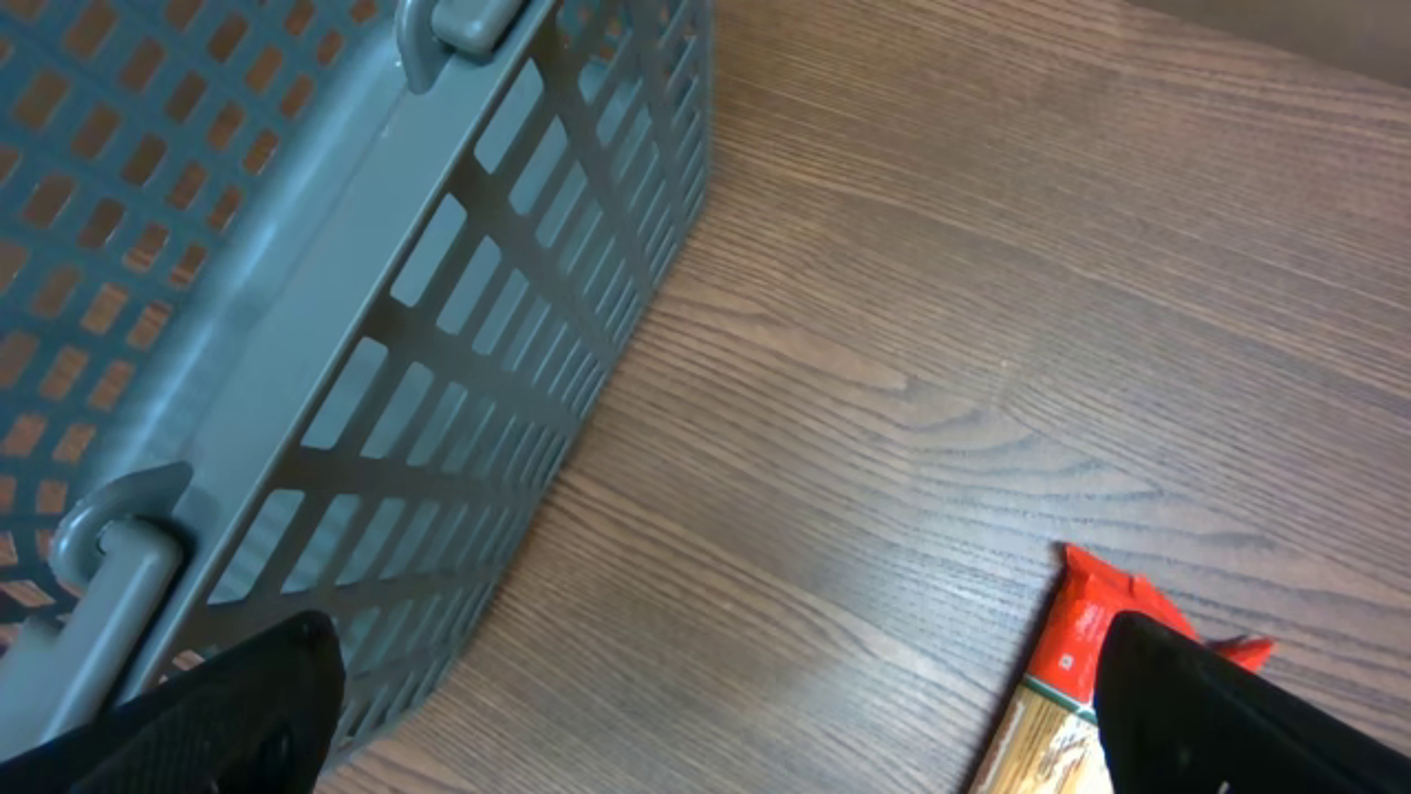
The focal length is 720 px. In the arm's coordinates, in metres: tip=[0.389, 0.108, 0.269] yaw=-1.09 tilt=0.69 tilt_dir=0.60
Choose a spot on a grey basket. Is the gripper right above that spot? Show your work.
Grey basket: pixel (349, 219)
Going straight down, the gripper lands at: (758, 589)
Error right in the picture: about -0.071 m
Error up in the picture: about 0.075 m
Picture right, in the arm's axes = (cos(yaw), sin(yaw)) = (cos(-1.09), sin(-1.09)) = (0.462, -0.887)
Picture up, in the arm's axes = (-sin(yaw), cos(yaw)) = (0.887, 0.462)
Move = error right * picture right + error up * picture up = -0.071 * (0.462, -0.887) + 0.075 * (0.887, 0.462) = (0.034, 0.098) m
Target = tip + move = (0.389, 0.108) + (0.034, 0.098) = (0.423, 0.206) m
Length of the move = sqrt(0.034^2 + 0.098^2) = 0.104 m
Lined up (within 0.02 m)? 0.104 >= 0.02, so no
